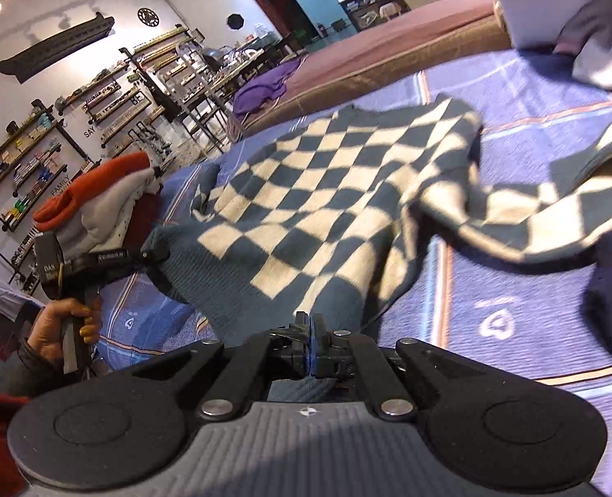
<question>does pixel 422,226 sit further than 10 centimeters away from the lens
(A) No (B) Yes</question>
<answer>B</answer>
